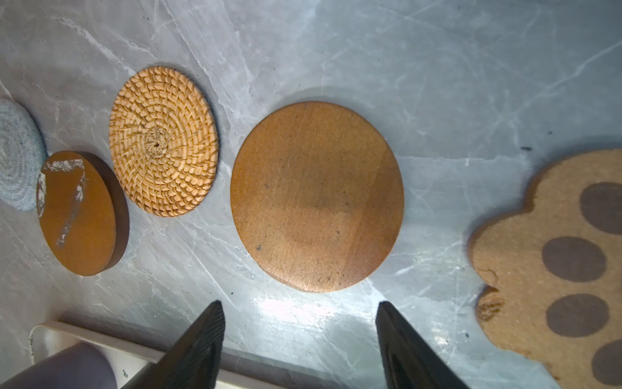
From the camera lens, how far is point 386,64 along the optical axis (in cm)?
12.3

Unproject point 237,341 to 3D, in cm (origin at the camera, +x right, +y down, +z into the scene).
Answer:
(-5.4, 11.4, 17.7)

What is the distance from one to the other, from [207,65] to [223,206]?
9.5cm

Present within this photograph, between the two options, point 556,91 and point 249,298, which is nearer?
point 556,91

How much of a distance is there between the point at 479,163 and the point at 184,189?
19.2 cm

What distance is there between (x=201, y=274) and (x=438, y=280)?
0.566ft

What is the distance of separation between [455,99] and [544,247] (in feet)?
0.27

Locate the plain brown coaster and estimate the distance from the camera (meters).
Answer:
(316, 195), 0.133 meters

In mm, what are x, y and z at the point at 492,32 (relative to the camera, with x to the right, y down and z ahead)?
(93, -72, 107)

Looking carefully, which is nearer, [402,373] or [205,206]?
[402,373]

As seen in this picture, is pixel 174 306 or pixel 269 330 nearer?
pixel 269 330

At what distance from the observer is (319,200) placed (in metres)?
0.13

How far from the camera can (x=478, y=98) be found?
0.366 ft

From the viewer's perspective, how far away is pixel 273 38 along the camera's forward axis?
139mm

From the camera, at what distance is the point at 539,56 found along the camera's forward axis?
103 millimetres

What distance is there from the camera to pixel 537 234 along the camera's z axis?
0.11 meters

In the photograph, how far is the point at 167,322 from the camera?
0.20 m

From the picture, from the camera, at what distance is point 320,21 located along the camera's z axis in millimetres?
130
